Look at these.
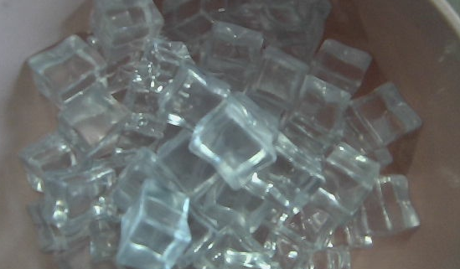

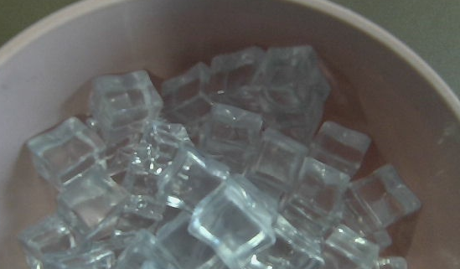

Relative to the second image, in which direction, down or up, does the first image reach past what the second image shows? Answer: Down
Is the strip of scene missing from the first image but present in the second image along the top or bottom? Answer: Top
